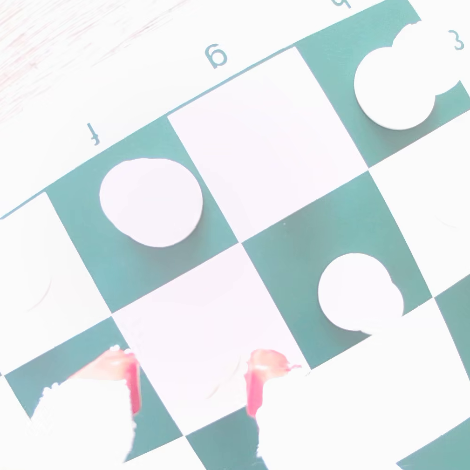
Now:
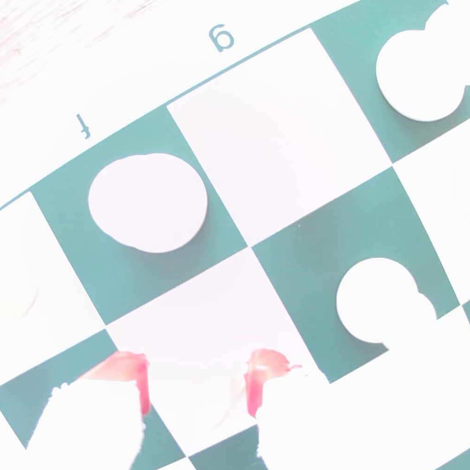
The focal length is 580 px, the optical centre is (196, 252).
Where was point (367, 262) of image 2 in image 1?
[345, 257]
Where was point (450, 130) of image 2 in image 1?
[422, 137]
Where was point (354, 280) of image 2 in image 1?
[334, 273]
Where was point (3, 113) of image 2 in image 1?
[21, 121]
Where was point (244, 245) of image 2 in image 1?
[235, 241]
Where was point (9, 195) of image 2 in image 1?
[26, 195]
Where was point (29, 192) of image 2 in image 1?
[44, 192]
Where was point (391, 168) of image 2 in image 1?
[367, 172]
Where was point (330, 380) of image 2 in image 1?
[314, 366]
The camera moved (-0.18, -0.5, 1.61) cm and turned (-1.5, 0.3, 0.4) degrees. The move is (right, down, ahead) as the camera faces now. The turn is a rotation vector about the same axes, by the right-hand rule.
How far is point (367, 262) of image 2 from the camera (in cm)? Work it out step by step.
Match in image 1: (345, 257)
Lens distortion: too large to triangulate
Depth ≈ 12.3 cm
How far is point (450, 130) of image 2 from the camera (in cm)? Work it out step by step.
Match in image 1: (422, 137)
Lens distortion: too large to triangulate
Depth ≈ 12.2 cm
